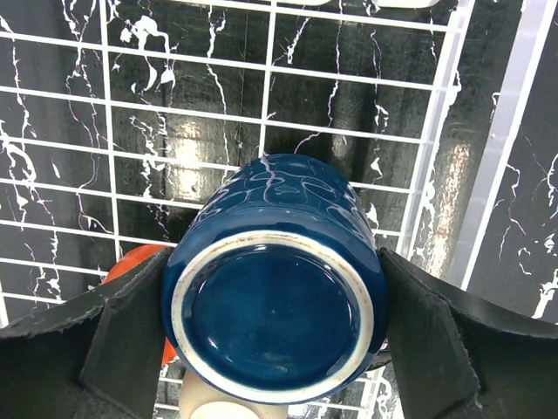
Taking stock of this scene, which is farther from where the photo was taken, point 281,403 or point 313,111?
point 313,111

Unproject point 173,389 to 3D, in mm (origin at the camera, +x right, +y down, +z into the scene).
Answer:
(-96, 156, 299)

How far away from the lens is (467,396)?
2.87 inches

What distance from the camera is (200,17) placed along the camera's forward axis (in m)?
0.204

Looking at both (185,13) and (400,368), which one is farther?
(185,13)

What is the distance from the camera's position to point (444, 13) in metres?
0.196

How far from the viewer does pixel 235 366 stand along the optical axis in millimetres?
124

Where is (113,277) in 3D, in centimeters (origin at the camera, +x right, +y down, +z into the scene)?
(-9.3, 3.5, 18.6)

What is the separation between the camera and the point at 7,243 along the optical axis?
0.262 metres

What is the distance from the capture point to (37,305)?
0.918ft

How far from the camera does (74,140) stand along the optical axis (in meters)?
0.233

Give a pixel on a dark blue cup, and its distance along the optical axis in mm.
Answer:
(275, 319), 118 mm

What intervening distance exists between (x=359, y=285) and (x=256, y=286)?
0.110 ft

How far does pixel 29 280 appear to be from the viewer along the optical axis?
0.272 meters

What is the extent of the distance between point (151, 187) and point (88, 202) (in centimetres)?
5.1

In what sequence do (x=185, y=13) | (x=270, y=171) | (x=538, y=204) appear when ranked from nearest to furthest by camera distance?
(x=270, y=171) < (x=185, y=13) < (x=538, y=204)

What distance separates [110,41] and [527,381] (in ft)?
0.833

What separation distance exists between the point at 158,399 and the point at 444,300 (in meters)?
0.303
